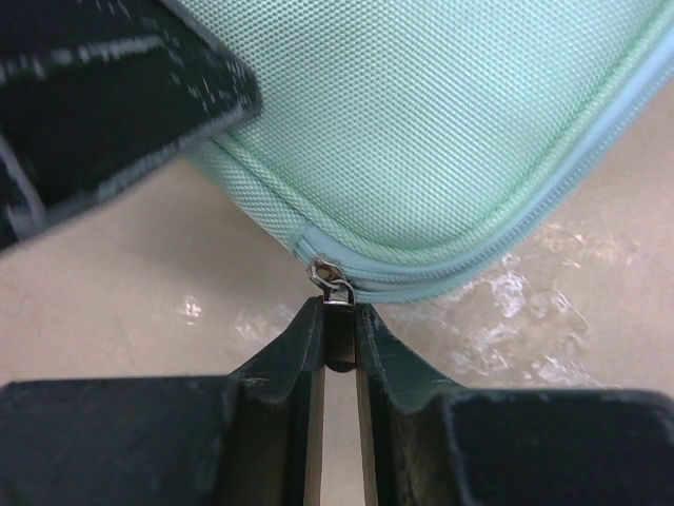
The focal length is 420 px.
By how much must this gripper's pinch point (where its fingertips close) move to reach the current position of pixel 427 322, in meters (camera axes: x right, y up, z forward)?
(0.042, -0.013, 0.056)

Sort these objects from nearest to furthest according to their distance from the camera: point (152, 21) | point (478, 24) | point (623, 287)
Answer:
point (152, 21) < point (478, 24) < point (623, 287)

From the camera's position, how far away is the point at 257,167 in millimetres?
127

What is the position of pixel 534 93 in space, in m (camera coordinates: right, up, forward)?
(0.059, 0.052, 0.128)

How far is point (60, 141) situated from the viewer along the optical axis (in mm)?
76

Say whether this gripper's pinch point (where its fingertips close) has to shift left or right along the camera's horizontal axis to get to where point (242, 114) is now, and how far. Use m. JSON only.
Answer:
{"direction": "left", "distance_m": 0.028}

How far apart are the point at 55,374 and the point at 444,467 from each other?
273 millimetres

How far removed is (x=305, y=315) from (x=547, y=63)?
107 millimetres

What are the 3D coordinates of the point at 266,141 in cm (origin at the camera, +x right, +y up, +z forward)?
(-2.4, 3.7, 12.9)

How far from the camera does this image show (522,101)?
128 mm

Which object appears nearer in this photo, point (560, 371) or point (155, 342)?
point (560, 371)

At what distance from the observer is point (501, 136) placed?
13.0 centimetres

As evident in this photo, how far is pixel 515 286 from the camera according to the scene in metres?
0.199

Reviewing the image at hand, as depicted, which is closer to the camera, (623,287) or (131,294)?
(623,287)

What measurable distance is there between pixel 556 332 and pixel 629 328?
0.032m

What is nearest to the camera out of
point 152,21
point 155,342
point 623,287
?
point 152,21

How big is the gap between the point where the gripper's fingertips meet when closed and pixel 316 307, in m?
0.019

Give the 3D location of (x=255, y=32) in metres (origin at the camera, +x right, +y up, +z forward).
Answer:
(-0.027, 0.068, 0.123)

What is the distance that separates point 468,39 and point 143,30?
88mm

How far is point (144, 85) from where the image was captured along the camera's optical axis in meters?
0.093

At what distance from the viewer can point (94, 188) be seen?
78 mm

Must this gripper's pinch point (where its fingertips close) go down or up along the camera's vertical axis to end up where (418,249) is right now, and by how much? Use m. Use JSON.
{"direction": "up", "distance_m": 0.021}

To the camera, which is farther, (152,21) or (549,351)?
(549,351)

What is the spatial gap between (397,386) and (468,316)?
13.9 cm

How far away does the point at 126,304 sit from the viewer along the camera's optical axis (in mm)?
230

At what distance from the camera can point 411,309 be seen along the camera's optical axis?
20.6 cm

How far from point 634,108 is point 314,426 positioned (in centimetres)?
14.4
